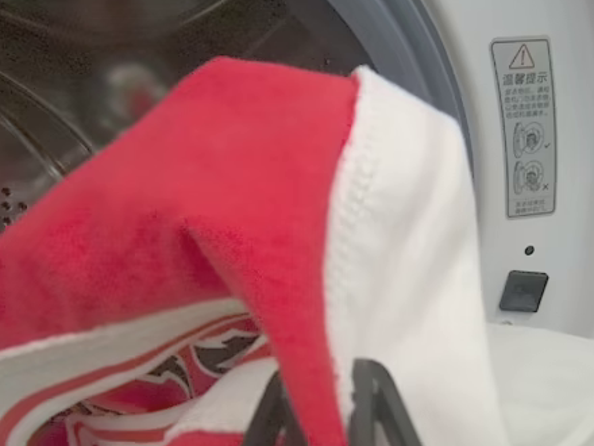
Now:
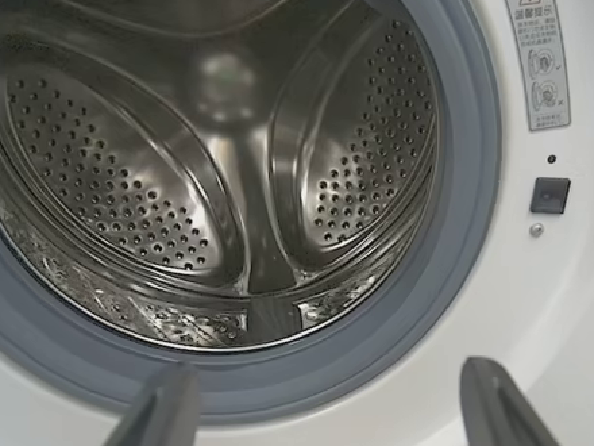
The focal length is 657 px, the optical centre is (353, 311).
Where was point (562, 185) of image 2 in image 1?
[538, 281]
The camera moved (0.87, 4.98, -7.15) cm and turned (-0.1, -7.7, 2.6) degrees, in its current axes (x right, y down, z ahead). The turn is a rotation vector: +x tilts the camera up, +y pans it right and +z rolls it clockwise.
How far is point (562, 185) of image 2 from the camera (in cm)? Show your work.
Same point in image 1: (538, 281)
Lens distortion: small
With the camera's turn undone = (538, 281) rotated by (0.1, 7.7, -2.6) degrees = (636, 268)
Disparity in y = 268 − 185 = 83 px
Pixels from centre = 268 − 311 = -43 px
Depth = (focal length × move down − pixels from centre × move ahead) / disparity = (657 × 4.98 − (-43) × (-7.15)) / 83 = (3271.86 − 307.45) / 83 = 2964.41 / 83 = 35.7 cm
